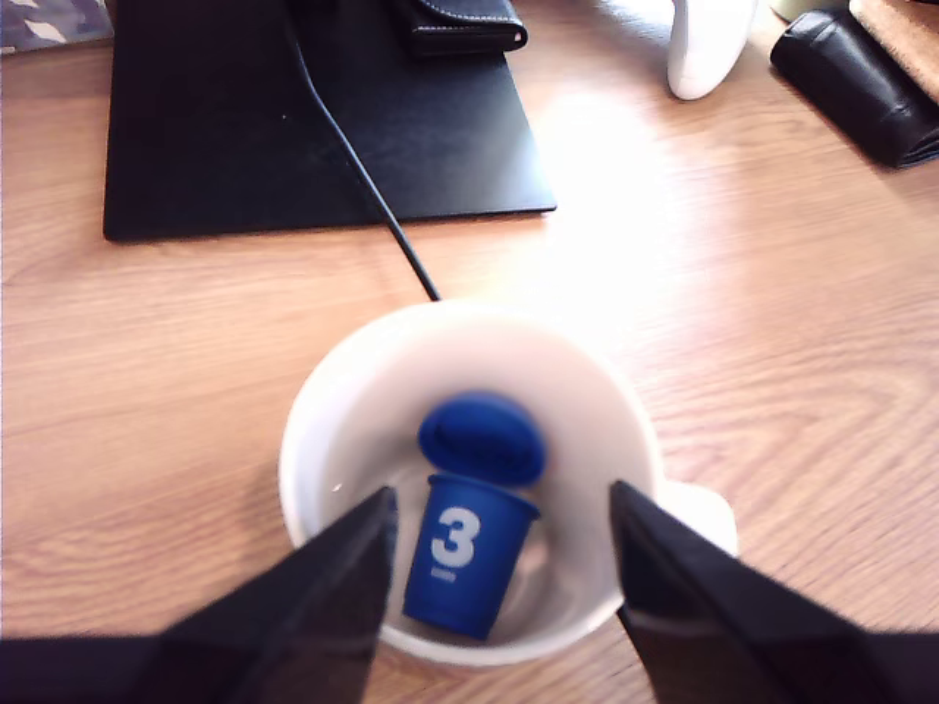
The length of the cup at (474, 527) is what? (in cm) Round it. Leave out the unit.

4

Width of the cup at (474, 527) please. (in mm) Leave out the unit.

25

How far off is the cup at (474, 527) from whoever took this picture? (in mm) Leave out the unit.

165

